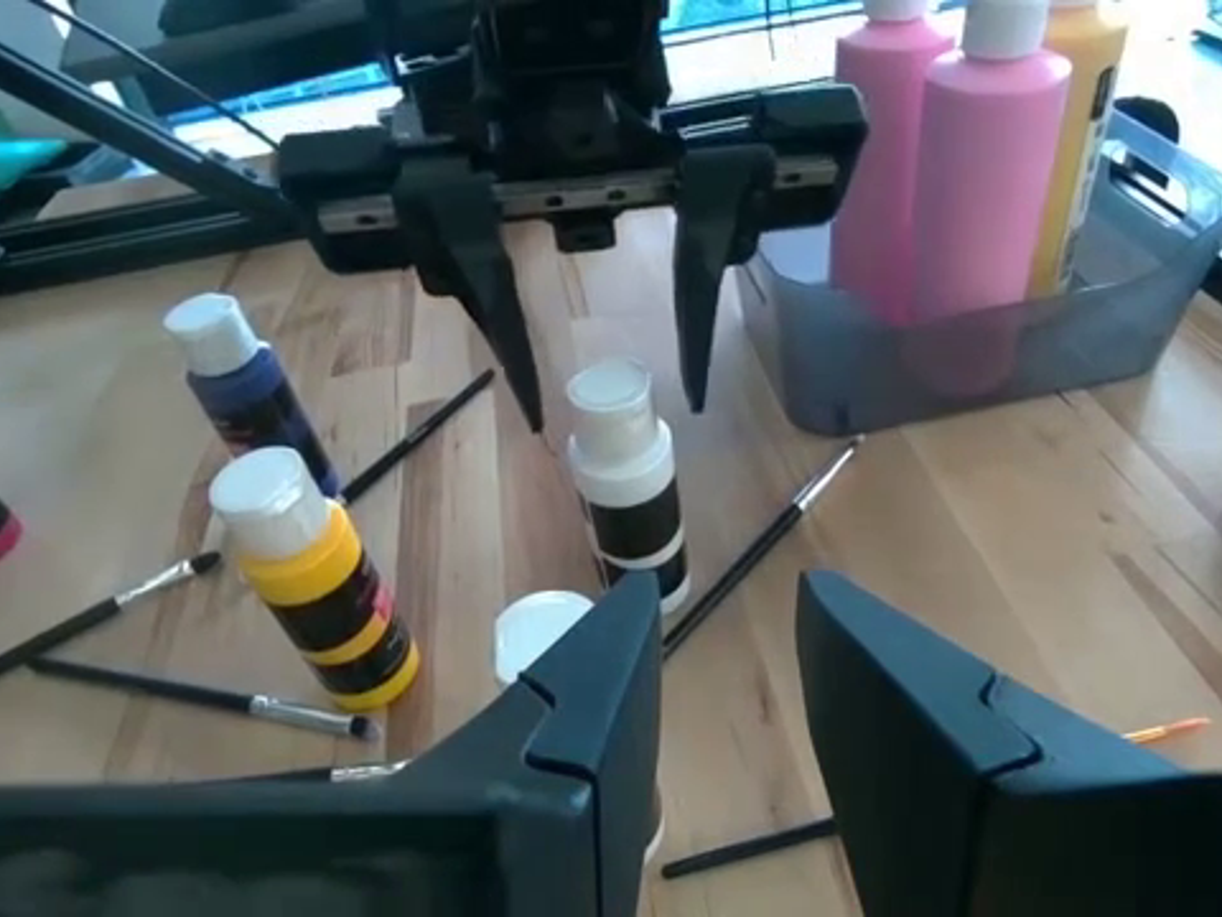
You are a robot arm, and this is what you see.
Need depth of the white-capped small bottle at [622, 444] from the camera. roughly 247 millimeters
How wide is the white cap at [207, 327], so I know how far to open the claw? roughly 24 millimeters
